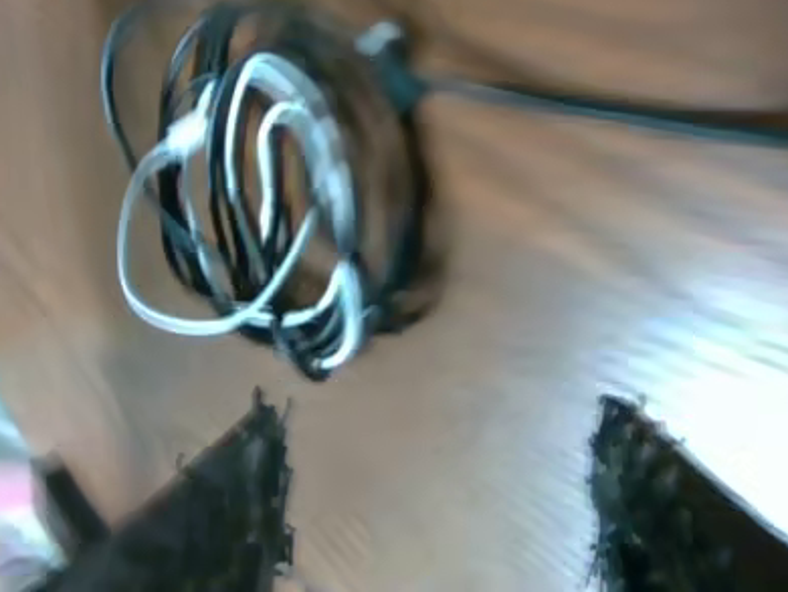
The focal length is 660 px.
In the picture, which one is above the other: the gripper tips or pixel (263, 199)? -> Pixel (263, 199).
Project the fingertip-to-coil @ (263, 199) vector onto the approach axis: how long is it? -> 177 mm.
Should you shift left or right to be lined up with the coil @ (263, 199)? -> Left.
